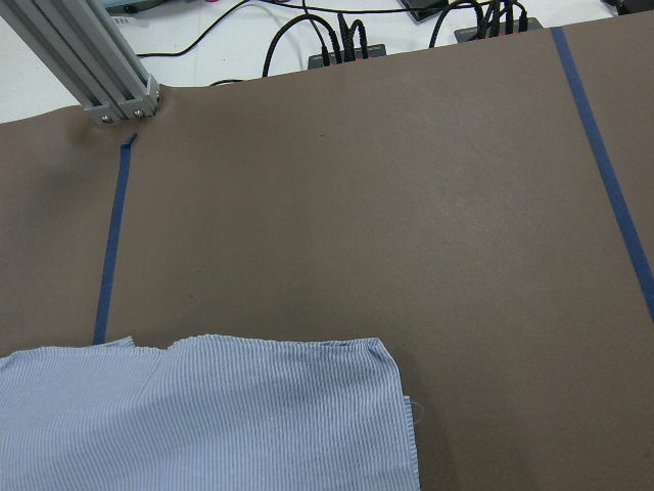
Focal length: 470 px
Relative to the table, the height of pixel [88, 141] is 0.0 cm.
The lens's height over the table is 33.0 cm.
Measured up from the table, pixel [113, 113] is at 1.6 cm.
